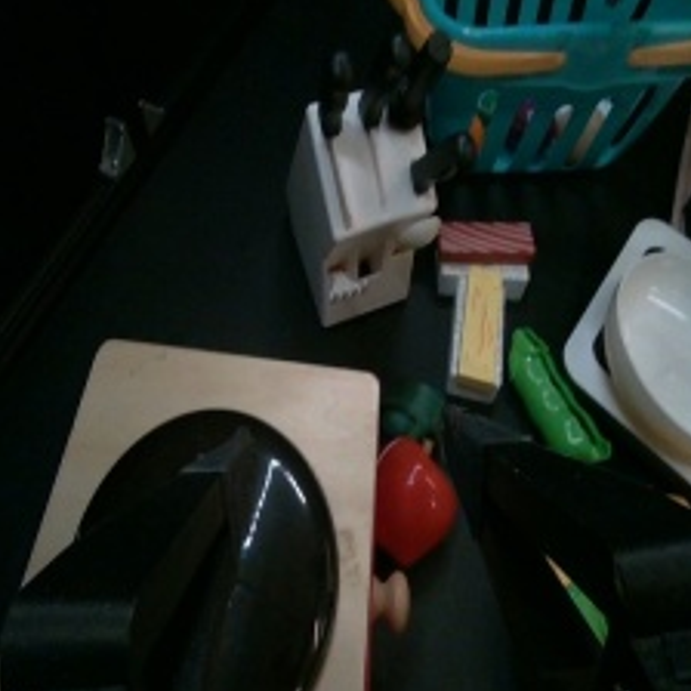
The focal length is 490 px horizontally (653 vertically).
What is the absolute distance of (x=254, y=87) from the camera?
0.463m

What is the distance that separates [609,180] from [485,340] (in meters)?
0.202

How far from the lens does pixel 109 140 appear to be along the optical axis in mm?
400

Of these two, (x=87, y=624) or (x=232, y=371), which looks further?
(x=232, y=371)

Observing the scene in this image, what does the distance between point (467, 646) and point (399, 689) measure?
0.145 feet

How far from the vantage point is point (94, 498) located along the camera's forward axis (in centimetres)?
19.4

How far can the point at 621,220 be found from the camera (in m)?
0.408

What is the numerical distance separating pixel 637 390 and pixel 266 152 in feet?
1.045

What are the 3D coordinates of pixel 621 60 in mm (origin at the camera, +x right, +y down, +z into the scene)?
(186, -144, 329)

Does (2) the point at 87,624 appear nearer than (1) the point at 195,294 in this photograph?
Yes

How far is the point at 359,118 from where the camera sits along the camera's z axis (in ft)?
0.915

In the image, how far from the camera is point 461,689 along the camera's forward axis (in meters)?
0.270

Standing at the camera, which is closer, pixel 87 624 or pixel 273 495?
pixel 87 624

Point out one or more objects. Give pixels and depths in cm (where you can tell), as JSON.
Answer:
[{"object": "pot lid", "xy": [211, 584]}, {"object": "pale cutting board", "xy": [161, 399], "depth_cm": 22.3}, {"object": "knife block", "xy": [362, 202], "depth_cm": 27.6}]

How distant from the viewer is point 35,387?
34.0 centimetres

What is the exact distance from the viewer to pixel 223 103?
1.490 feet

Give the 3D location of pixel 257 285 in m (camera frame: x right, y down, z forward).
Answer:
(-0.068, -0.035, 0.376)

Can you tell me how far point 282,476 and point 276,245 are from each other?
22.1 centimetres
